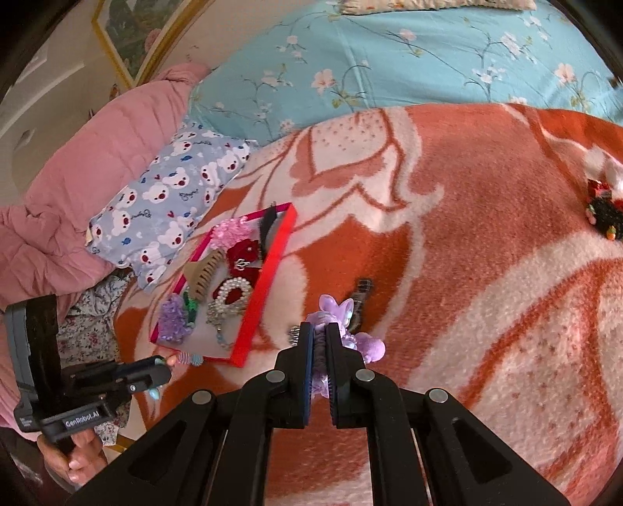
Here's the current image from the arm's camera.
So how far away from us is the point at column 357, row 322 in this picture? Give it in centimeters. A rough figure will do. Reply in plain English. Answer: The point at column 357, row 322 has a depth from the camera of 25cm.
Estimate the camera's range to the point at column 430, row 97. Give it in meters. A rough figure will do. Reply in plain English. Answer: The range from the camera to the point at column 430, row 97 is 0.37m.
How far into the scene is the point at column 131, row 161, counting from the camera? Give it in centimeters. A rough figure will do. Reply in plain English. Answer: The estimated depth of the point at column 131, row 161 from the camera is 52cm.
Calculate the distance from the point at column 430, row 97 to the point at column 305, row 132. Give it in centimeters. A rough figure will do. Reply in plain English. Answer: A straight line from the point at column 430, row 97 to the point at column 305, row 132 would be 32cm long.
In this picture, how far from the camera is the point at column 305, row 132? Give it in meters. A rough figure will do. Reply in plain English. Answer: From the lens, the point at column 305, row 132 is about 0.54m away.
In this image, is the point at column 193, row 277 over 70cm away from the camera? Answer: No.
